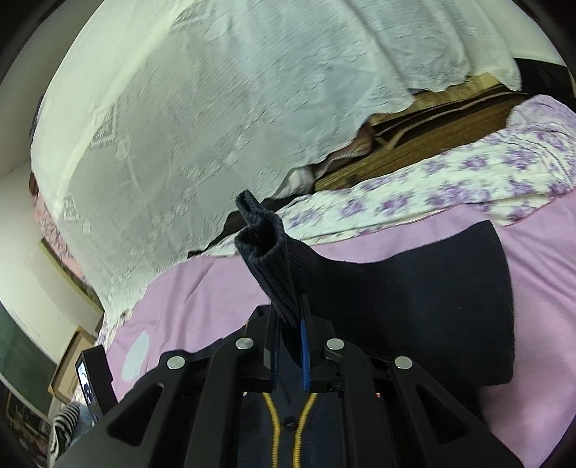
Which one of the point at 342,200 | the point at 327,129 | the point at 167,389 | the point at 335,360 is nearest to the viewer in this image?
the point at 167,389

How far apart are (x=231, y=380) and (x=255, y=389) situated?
0.02 metres

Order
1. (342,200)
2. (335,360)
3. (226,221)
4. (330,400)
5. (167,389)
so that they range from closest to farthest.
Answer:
(167,389)
(335,360)
(330,400)
(342,200)
(226,221)

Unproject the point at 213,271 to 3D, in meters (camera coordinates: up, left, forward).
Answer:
(-0.063, 0.180, 0.499)

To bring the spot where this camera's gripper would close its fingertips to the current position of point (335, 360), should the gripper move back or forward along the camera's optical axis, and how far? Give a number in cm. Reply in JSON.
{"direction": "back", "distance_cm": 5.7}

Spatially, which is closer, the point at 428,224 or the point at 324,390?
the point at 324,390

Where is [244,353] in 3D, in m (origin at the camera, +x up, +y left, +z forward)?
(-0.039, 0.016, 0.072)

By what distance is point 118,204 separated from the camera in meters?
0.59

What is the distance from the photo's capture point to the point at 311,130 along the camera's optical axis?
436mm

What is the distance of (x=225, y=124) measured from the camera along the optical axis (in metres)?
0.46

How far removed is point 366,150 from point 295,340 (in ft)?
1.60

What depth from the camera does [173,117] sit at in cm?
45.4

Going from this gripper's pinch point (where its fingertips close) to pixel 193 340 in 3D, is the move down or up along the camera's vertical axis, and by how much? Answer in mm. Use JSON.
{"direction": "down", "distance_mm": 140}

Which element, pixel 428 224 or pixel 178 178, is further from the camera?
pixel 178 178

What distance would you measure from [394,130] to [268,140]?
0.952ft

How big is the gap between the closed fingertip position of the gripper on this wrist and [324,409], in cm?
12.7

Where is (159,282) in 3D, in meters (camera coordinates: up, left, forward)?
(-0.123, 0.424, 0.628)

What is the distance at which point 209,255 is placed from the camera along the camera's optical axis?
0.57m

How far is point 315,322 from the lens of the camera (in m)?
0.09

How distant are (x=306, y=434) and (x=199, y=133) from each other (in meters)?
0.62

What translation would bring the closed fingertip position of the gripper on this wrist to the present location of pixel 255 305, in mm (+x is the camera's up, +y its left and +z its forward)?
(-60, 56, 211)

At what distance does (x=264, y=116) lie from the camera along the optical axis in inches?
17.09

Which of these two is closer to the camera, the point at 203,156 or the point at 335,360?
the point at 335,360

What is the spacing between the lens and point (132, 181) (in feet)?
1.81

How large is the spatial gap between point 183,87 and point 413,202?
1.866 ft

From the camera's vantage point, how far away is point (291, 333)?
103 millimetres

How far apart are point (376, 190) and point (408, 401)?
33.8 cm
